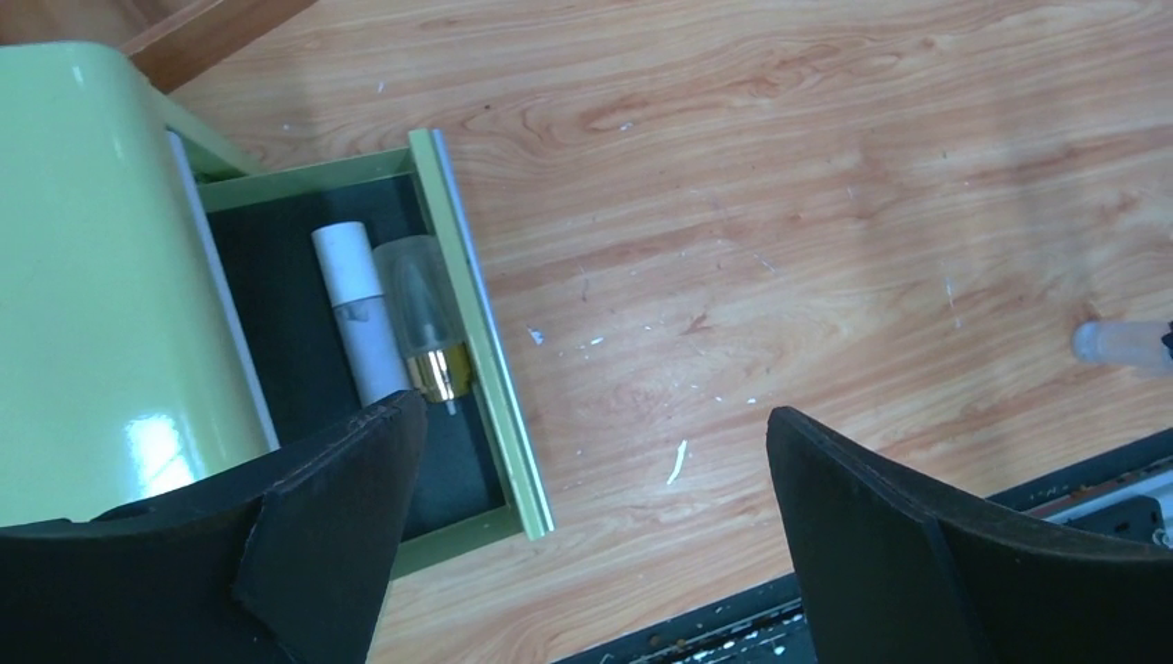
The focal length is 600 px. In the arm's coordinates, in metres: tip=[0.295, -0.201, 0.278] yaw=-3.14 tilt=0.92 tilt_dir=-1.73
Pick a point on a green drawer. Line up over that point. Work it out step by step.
Green drawer: pixel (417, 162)
Spot straight below the gripper: (519, 376)
Gap right in the picture ≈ -0.064 m
Gap up in the picture ≈ 0.119 m
Picture right, in the arm's axes = (cos(yaw), sin(yaw)) = (cos(-3.14), sin(-3.14)) = (-1.000, -0.002)
Picture up, in the arm's axes = (-sin(yaw), cos(yaw)) = (0.002, -1.000)
Move = gap right × picture right + gap up × picture up = -0.064 × (-1.000, -0.002) + 0.119 × (0.002, -1.000) = (0.064, -0.119) m
Goal = tip + move = (0.295, -0.201) + (0.064, -0.119) = (0.359, -0.320) m
Length of the move = √(0.064² + (-0.119)²) = 0.135 m
Lined up before the move (within 0.02 m)? 0.135 ≥ 0.02, so no
